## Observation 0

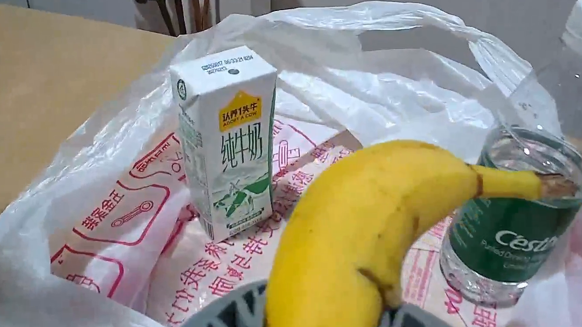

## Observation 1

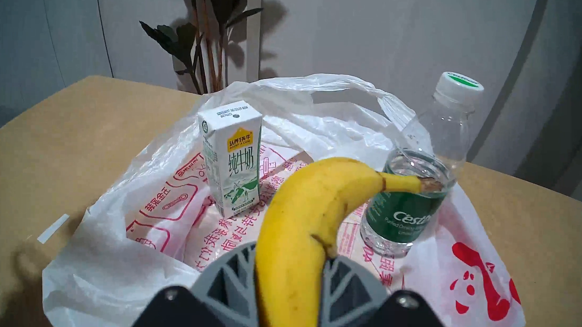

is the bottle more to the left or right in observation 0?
right
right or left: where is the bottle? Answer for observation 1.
right
